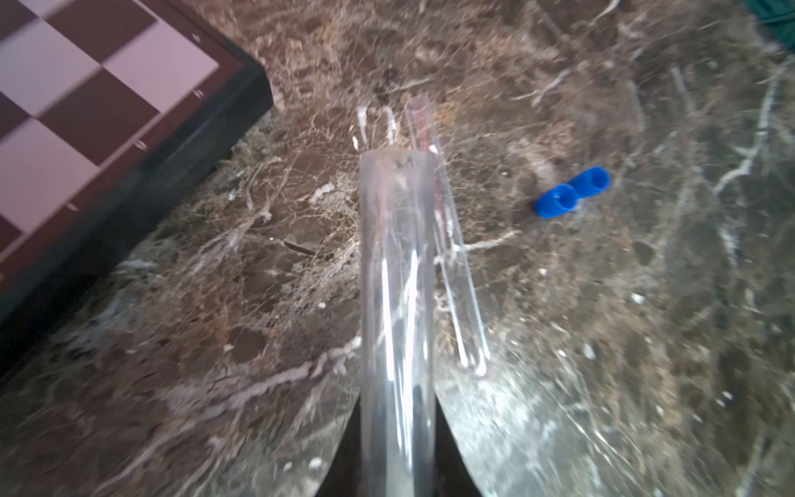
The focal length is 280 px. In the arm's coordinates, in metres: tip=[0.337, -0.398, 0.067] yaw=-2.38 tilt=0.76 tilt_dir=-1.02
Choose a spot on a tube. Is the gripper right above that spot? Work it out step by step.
Tube: pixel (465, 311)
Going straight down, the gripper lands at: (391, 398)
Offset right in the image: about 0.052 m
Offset up in the image: about 0.029 m
Image right, in the arm's axes = (cos(yaw), sin(yaw)) = (cos(-2.38), sin(-2.38)) = (-0.724, -0.690)
Image up, in the arm's axes = (-sin(yaw), cos(yaw)) = (0.690, -0.724)
Move = offset right * image right + offset up * image up = 0.052 * (-0.724, -0.690) + 0.029 * (0.690, -0.724) = (-0.018, -0.057) m
New position = tip + move = (0.337, -0.398) + (-0.018, -0.057) = (0.319, -0.455) m
Distance to move = sqrt((-0.018)^2 + (-0.057)^2) = 0.060 m
Lined up (within 0.02 m)? 0.060 >= 0.02, so no
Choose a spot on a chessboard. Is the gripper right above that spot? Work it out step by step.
Chessboard: pixel (125, 87)
Going straight down, the gripper lands at: (391, 398)
Offset right in the image: about -0.112 m
Offset up in the image: about 0.115 m
Image right, in the arm's axes = (cos(yaw), sin(yaw)) = (cos(-2.38), sin(-2.38)) = (-0.724, -0.690)
Image up, in the arm's axes = (-sin(yaw), cos(yaw)) = (0.690, -0.724)
Move = offset right * image right + offset up * image up = -0.112 * (-0.724, -0.690) + 0.115 * (0.690, -0.724) = (0.160, -0.006) m
New position = tip + move = (0.337, -0.398) + (0.160, -0.006) = (0.497, -0.404) m
Distance to move = sqrt(0.160^2 + (-0.006)^2) = 0.160 m
Lined up (within 0.02 m)? 0.160 >= 0.02, so no
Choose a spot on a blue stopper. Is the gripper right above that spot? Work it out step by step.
Blue stopper: pixel (556, 202)
Going straight down, the gripper lands at: (391, 398)
Offset right in the image: about 0.104 m
Offset up in the image: about 0.086 m
Image right, in the arm's axes = (cos(yaw), sin(yaw)) = (cos(-2.38), sin(-2.38)) = (-0.724, -0.690)
Image up, in the arm's axes = (-sin(yaw), cos(yaw)) = (0.690, -0.724)
Move = offset right * image right + offset up * image up = 0.104 * (-0.724, -0.690) + 0.086 * (0.690, -0.724) = (-0.016, -0.134) m
New position = tip + move = (0.337, -0.398) + (-0.016, -0.134) = (0.321, -0.532) m
Distance to move = sqrt((-0.016)^2 + (-0.134)^2) = 0.135 m
Lined up (within 0.02 m)? 0.135 >= 0.02, so no
